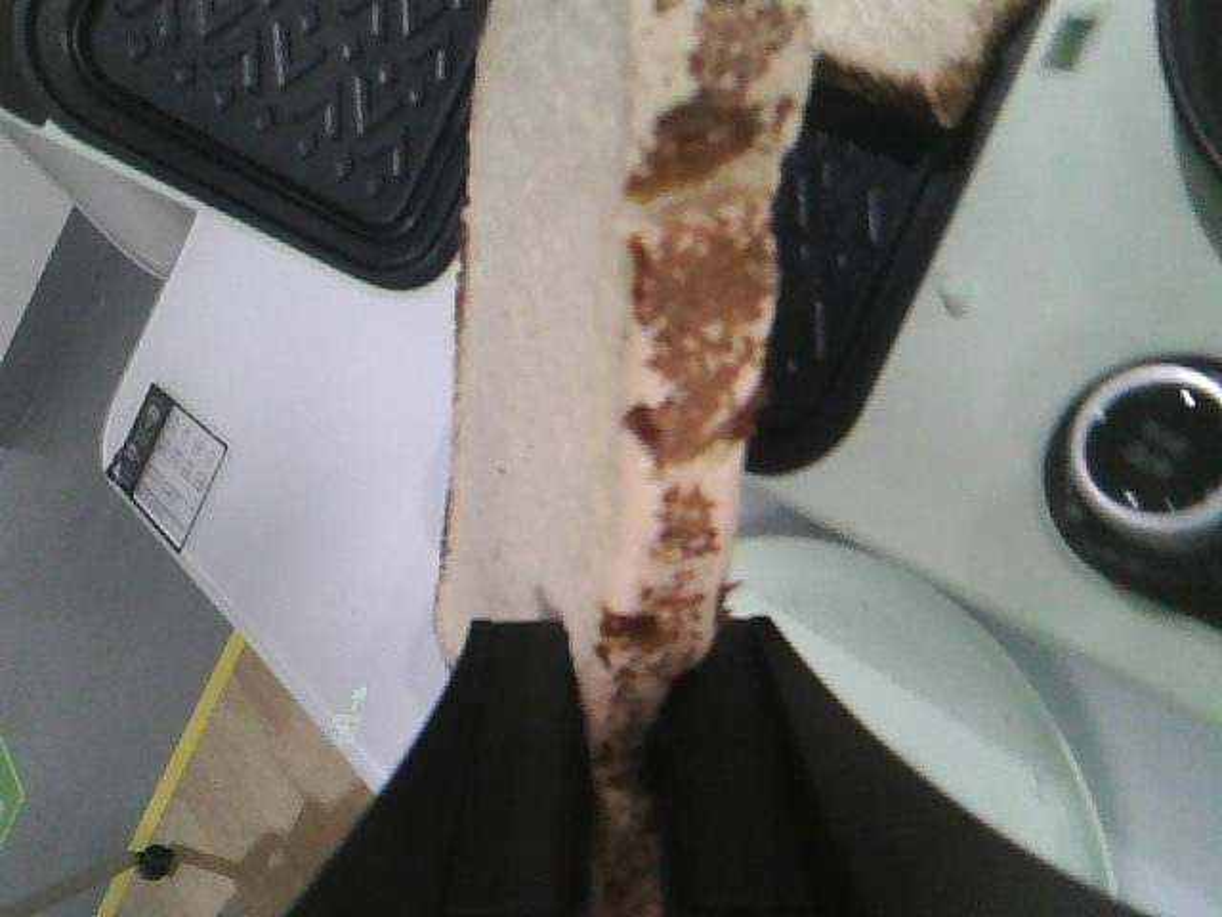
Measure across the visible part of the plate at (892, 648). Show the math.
Real size ~ 12.0 cm
Opposite edges: (762, 537), (1101, 828)
Apparent size = sqrt((1101 - 762)**2 + (828 - 537)**2) = 447 px
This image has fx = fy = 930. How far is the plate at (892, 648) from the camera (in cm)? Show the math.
Depth = focal length * real size / apparent size = 930 * 12.0 / 447 = 25.0 cm
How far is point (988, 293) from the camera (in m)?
0.216
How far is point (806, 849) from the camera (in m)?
0.082
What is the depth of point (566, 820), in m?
0.083
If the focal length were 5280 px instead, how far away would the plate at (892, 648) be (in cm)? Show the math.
Depth = focal length * real size / apparent size = 5280 * 12.0 / 447 = 141.7 cm
